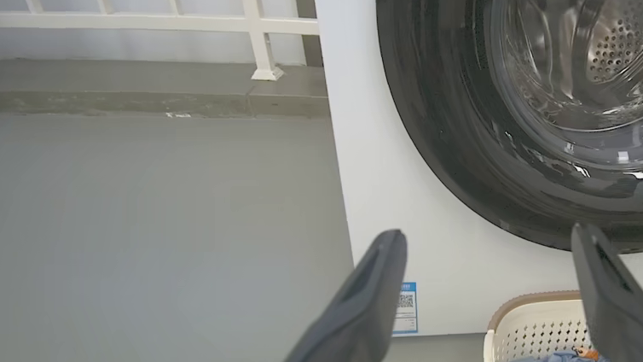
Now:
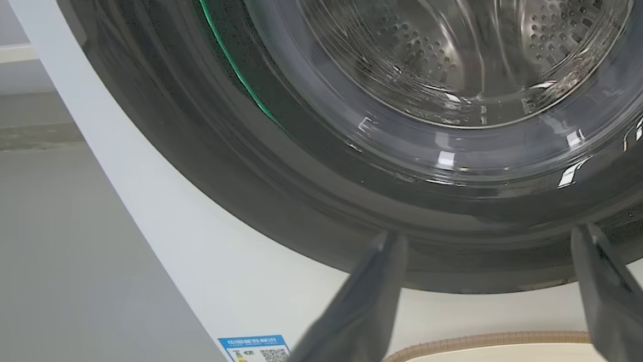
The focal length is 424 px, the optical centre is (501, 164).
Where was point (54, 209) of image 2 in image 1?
[119, 174]
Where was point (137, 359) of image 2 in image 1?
[244, 308]
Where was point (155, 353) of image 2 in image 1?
[260, 304]
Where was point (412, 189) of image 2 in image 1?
[558, 171]
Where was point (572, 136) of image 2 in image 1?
out of view
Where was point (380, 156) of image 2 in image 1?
[536, 145]
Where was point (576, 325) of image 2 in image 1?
hidden
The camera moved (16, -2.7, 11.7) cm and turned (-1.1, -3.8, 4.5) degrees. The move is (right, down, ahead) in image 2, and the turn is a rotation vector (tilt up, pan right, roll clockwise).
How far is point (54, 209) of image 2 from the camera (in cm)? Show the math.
In image 1: (119, 174)
Lens distortion: too large to triangulate
Estimated depth ≈ 84.3 cm
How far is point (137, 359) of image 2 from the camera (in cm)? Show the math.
In image 1: (244, 308)
Lens distortion: too large to triangulate
Estimated depth ≈ 54.9 cm
